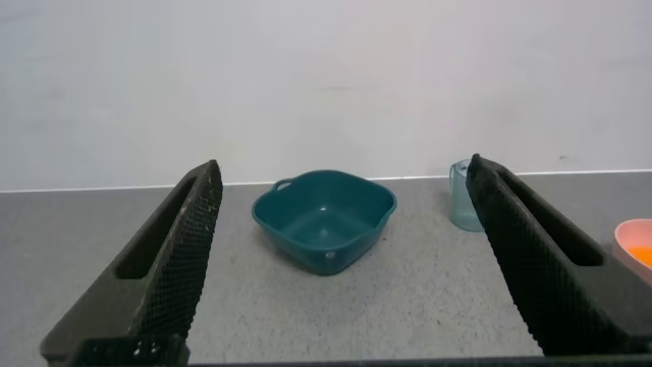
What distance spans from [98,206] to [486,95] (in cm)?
87.3

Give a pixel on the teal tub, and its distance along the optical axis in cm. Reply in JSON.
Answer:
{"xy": [325, 220], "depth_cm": 63.4}

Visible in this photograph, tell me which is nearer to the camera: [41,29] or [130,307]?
[130,307]

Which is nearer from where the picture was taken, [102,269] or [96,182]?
[102,269]

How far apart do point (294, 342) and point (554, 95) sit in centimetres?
69.4

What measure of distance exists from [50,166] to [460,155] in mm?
973

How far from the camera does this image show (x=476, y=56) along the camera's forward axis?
0.645m

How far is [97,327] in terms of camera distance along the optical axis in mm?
63

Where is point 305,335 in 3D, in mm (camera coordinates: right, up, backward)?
(-18, -196, -418)

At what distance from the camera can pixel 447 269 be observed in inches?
19.85

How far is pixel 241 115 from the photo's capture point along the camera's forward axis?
0.715 m

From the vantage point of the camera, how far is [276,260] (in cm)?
54.2

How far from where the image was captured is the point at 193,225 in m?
0.092

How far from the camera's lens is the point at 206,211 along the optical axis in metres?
0.102

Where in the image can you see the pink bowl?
(635, 245)

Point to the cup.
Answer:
(464, 196)

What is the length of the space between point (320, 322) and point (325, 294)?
4.9 cm

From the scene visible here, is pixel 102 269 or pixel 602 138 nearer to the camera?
pixel 102 269

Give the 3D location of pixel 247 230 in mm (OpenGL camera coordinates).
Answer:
(-136, -91, -618)

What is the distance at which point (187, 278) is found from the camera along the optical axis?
87 millimetres
